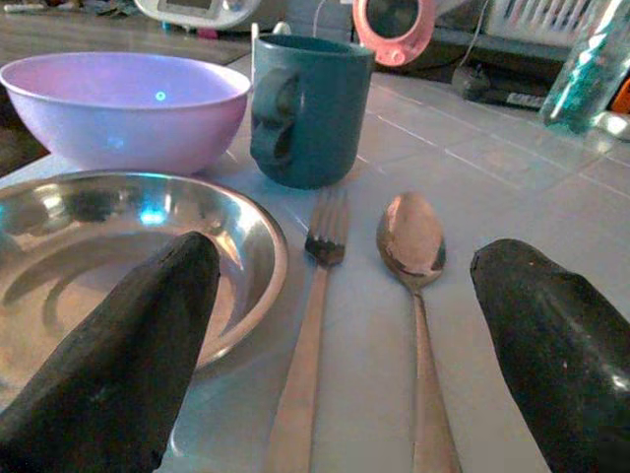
**Can you see the fork?**
yes

**Determine whether the spot at (x=517, y=266) or the plate at (x=119, y=256) is closer to the camera. Write "N/A" for anything that's not in the picture.**
the spot at (x=517, y=266)

**Which is closer to the camera if you compare the spot at (x=286, y=233) and the spot at (x=34, y=239)?**
the spot at (x=34, y=239)

